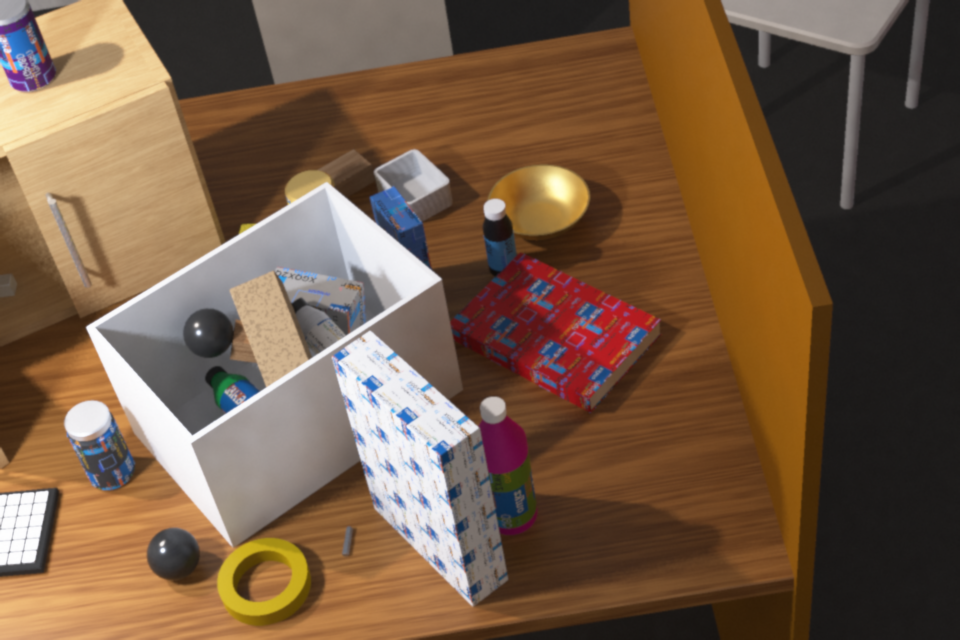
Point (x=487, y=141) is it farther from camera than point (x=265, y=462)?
Yes
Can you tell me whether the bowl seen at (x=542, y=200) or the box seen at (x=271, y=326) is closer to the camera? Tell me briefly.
The box is closer to the camera.
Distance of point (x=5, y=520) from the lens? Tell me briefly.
About 2.07 meters from the camera.
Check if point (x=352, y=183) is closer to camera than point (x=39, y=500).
No
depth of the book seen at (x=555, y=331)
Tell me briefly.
Its depth is about 2.16 meters.
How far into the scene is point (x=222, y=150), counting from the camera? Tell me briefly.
2.56 meters or so.
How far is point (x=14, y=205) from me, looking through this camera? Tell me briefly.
2.47 meters, roughly.
